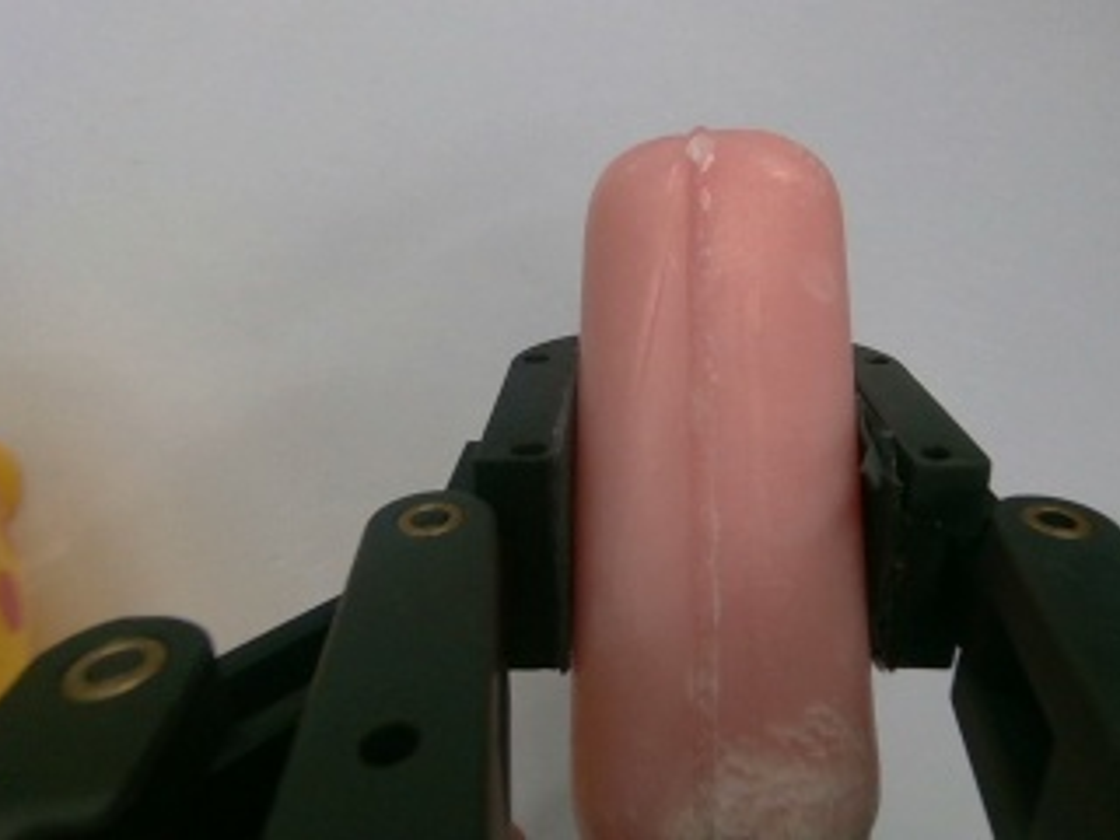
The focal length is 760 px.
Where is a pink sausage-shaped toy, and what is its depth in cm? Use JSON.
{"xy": [726, 750], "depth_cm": 7.2}
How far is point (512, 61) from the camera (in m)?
0.238
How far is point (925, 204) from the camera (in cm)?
23.9
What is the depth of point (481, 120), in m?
0.226
